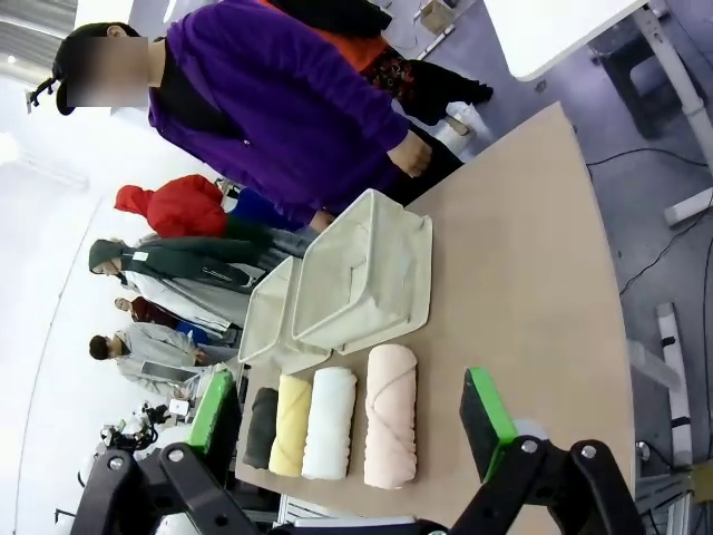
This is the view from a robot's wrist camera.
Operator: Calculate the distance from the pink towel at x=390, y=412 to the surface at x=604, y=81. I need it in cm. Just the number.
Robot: 167.6
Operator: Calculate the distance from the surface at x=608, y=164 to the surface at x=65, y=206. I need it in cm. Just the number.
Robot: 625.4
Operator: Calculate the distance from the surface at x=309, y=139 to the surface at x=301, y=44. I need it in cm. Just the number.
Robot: 23.9
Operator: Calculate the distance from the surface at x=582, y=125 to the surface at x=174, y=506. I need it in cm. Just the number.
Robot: 182.1
